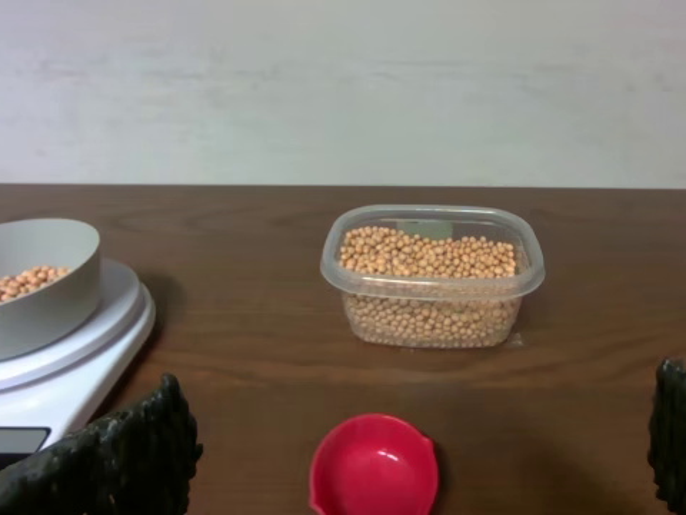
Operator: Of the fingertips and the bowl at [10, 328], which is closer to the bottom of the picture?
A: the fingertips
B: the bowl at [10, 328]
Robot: A
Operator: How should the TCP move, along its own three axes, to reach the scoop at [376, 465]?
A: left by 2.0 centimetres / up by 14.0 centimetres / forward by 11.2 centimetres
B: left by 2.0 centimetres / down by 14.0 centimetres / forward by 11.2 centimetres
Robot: B
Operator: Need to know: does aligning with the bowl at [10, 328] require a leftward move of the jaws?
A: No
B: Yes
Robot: B
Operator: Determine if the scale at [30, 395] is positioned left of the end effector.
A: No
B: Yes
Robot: B
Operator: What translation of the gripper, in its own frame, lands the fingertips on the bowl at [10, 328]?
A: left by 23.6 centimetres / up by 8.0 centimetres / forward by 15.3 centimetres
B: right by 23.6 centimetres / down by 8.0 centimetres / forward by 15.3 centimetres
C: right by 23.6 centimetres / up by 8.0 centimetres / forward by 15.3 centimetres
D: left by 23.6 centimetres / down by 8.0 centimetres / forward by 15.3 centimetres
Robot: D
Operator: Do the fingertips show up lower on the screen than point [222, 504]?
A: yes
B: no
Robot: B
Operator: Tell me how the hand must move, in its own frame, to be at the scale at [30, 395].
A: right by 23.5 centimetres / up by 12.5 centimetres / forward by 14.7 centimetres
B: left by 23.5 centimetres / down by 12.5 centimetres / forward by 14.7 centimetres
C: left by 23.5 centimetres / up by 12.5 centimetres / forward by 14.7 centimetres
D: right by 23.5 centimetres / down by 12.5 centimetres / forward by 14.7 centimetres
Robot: B
